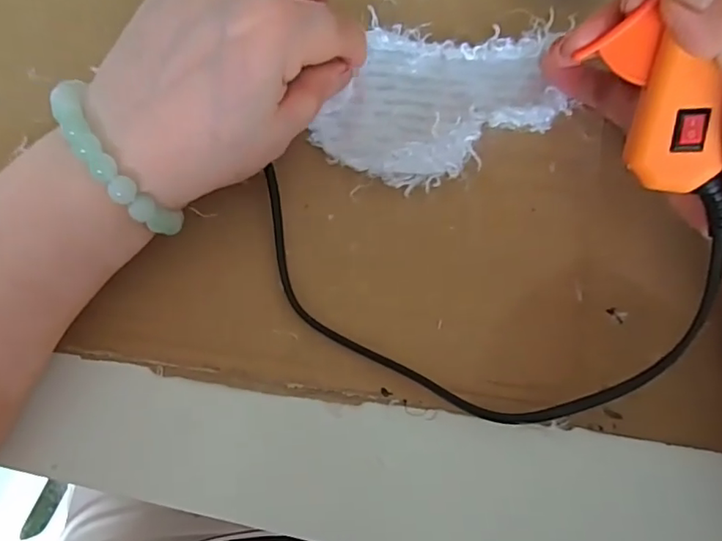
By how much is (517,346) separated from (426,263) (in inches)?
2.25

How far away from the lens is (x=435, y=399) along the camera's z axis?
24.9 cm

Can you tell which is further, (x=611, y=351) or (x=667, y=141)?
(x=611, y=351)

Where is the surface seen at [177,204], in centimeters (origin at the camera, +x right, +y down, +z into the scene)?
(-7.1, -2.5, 20.7)

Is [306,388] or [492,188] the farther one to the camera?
[492,188]

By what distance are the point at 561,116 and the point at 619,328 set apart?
0.106m

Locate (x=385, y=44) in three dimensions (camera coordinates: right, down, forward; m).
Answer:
(0.010, -0.105, 0.272)

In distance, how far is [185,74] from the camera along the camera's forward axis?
7.57 inches

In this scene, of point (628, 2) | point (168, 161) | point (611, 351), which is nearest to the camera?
point (168, 161)

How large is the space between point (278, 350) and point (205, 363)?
3.4 cm

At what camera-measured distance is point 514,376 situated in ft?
0.840

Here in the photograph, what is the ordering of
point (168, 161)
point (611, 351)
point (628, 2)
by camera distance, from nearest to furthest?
1. point (168, 161)
2. point (628, 2)
3. point (611, 351)

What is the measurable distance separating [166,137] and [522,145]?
170 mm

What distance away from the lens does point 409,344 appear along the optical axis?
24.8 cm

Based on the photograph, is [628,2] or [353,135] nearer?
[628,2]

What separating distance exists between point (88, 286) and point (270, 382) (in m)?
0.088

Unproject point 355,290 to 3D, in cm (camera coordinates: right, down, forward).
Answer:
(-0.4, 1.0, 24.9)

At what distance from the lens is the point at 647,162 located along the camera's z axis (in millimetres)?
235

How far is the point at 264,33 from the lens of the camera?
0.197 m

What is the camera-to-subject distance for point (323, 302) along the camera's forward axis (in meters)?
0.246

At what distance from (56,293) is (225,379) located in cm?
8.0

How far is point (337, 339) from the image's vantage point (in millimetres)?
245

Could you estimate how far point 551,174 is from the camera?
0.279 m
